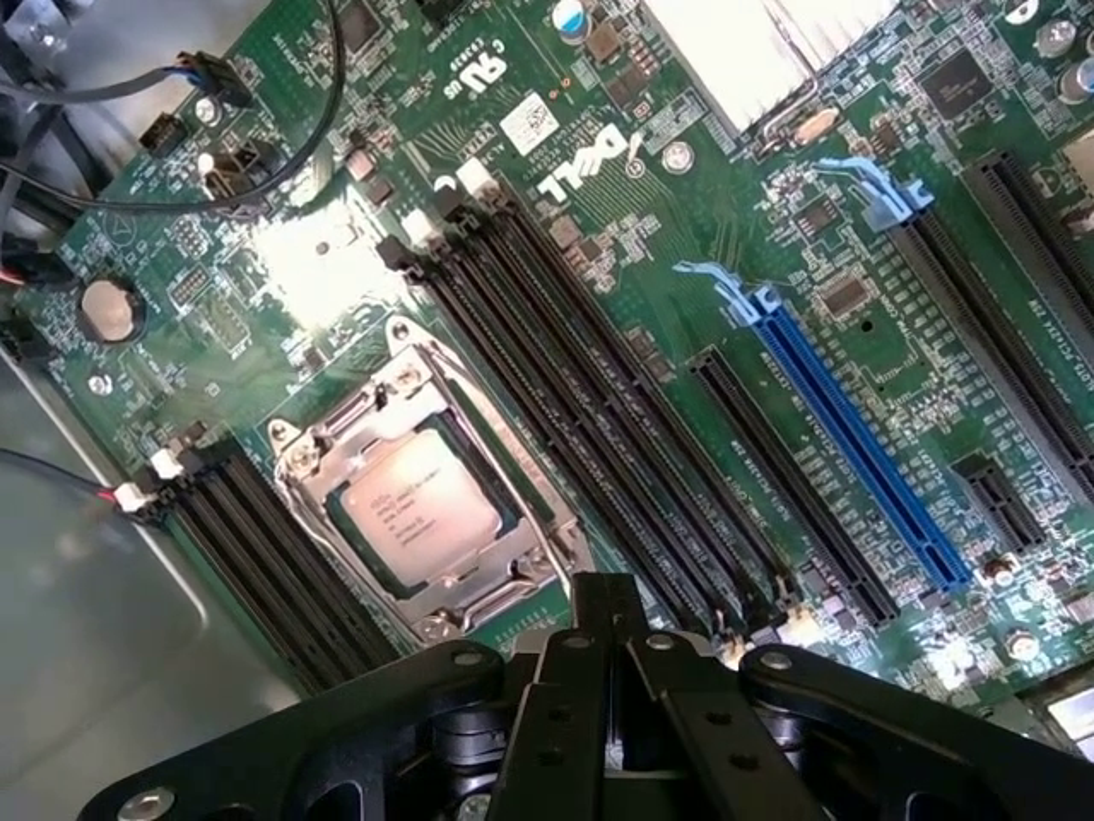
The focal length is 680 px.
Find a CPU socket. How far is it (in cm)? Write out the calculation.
Position in the image: (423, 495)
Edges: (347, 399), (511, 604)
Size in pixels = sqrt((511 - 347)**2 + (604 - 399)**2) = 263 px
Real size ~ 8.2 cm
Distance = focal length * real size / size in pixels = 680 * 8.2 / 263 = 21.2 cm
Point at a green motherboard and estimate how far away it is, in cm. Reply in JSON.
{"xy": [270, 308], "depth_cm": 21.2}
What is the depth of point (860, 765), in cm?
9.0
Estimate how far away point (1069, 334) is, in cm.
16.7
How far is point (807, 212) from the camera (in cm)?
17.3
